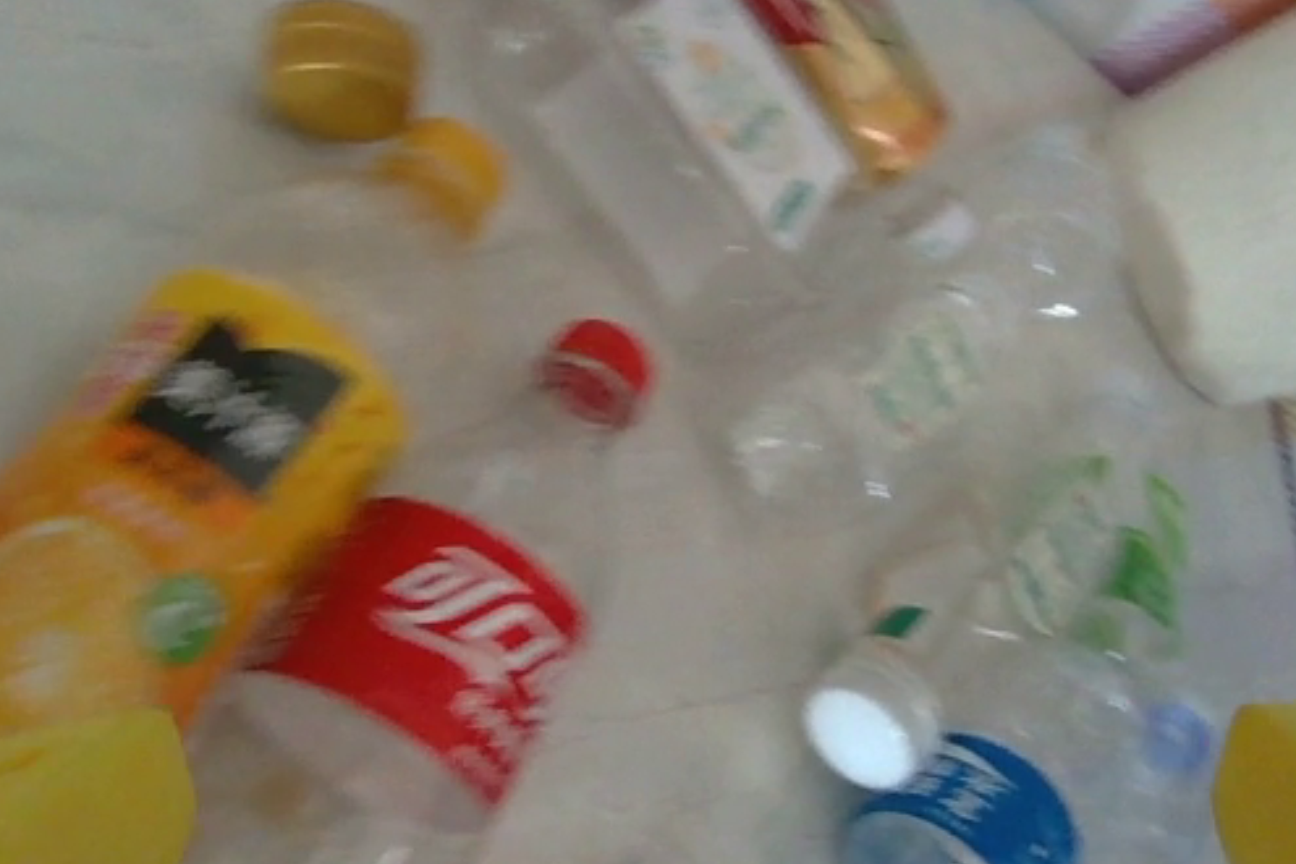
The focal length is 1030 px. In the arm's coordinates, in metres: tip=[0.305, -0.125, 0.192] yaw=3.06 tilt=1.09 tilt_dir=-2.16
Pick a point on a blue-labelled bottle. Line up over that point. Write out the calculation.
Blue-labelled bottle: pixel (996, 844)
Where the gripper would land: (112, 809)
Error right in the picture ~ 0.224 m
Error up in the picture ~ -0.008 m
Picture right, in the arm's axes = (cos(yaw), sin(yaw)) = (cos(3.06), sin(3.06)) = (-0.997, 0.082)
Picture up, in the arm's axes = (-sin(yaw), cos(yaw)) = (-0.082, -0.997)
Move = error right * picture right + error up * picture up = 0.224 * (-0.997, 0.082) + (-0.008) * (-0.082, -0.997) = (-0.223, 0.026) m
New position = tip + move = (0.305, -0.125) + (-0.223, 0.026) = (0.082, -0.099) m
Distance to move = sqrt((-0.223)**2 + 0.026**2) = 0.225 m
Already lined up (within 0.02 m)? 0.225 >= 0.02, so no
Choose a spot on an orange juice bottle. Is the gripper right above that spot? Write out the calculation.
Orange juice bottle: pixel (134, 530)
Where the gripper would land: (112, 809)
Error right in the picture ~ -0.022 m (measured parallel to the ground, though from here the point appears right of the landing spot)
Error up in the picture ~ 0.041 m
Picture right, in the arm's axes = (cos(yaw), sin(yaw)) = (cos(3.06), sin(3.06)) = (-0.997, 0.082)
Picture up, in the arm's axes = (-sin(yaw), cos(yaw)) = (-0.082, -0.997)
Move = error right * picture right + error up * picture up = -0.022 * (-0.997, 0.082) + 0.041 * (-0.082, -0.997) = (0.019, -0.043) m
New position = tip + move = (0.305, -0.125) + (0.019, -0.043) = (0.324, -0.168) m
Distance to move = sqrt(0.019**2 + (-0.043)**2) = 0.047 m
Lined up (within 0.02 m)? 0.047 >= 0.02, so no
